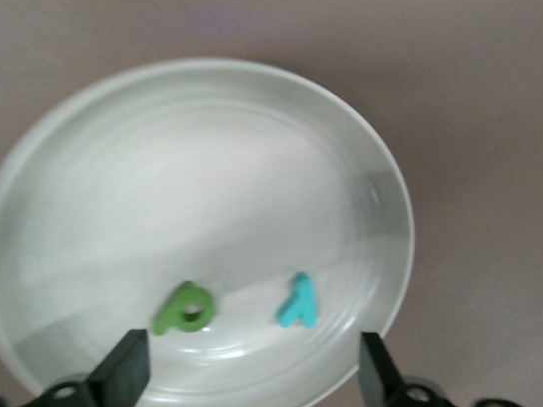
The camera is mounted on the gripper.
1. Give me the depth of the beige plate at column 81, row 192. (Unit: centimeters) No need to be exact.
17 cm
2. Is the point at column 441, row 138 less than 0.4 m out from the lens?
yes
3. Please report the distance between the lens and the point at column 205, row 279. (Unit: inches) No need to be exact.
8 in
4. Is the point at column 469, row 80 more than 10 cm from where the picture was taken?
yes
